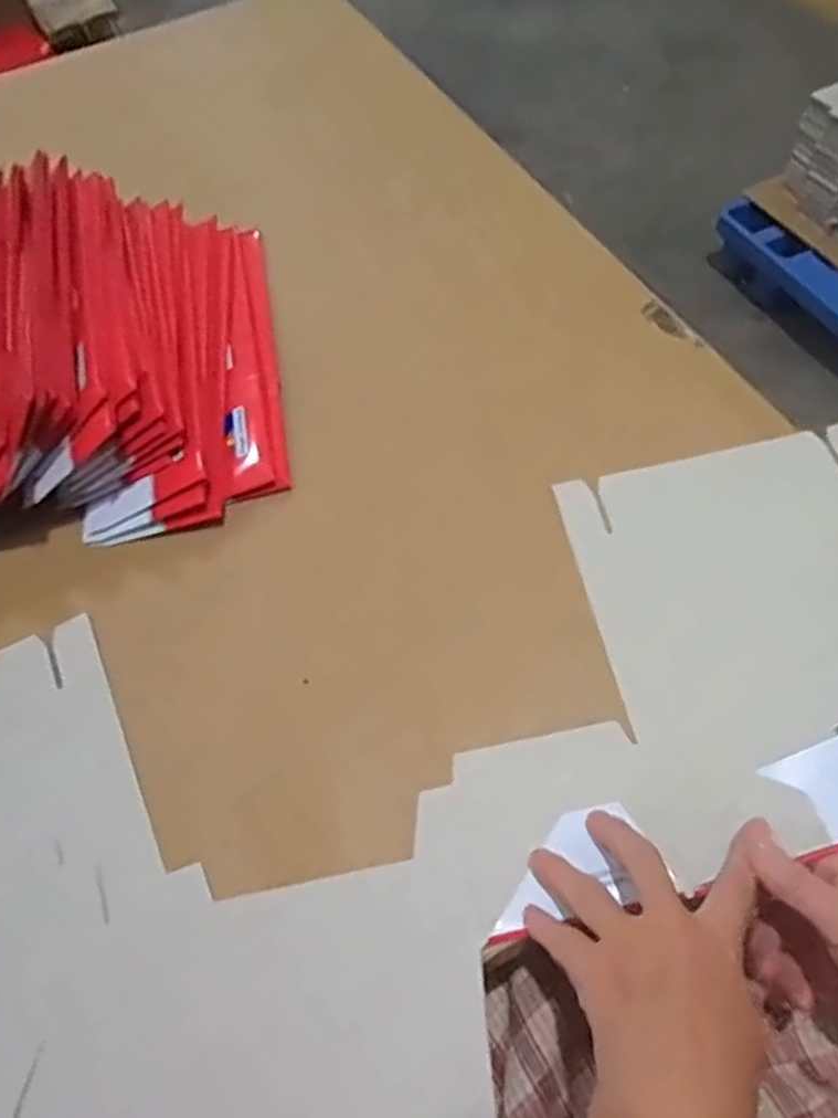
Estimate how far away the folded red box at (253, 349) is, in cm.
68.9
